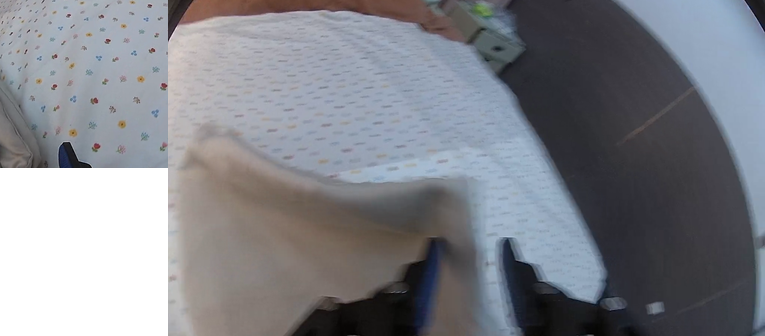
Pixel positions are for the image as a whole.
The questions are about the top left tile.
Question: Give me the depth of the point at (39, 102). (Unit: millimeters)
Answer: 200 millimeters

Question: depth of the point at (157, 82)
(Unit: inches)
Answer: 6.6 inches

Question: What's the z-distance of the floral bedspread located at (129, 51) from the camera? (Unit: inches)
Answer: 7.7 inches

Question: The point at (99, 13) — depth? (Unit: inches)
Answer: 9.4 inches

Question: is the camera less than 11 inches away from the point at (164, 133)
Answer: Yes

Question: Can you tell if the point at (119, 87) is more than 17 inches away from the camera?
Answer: No

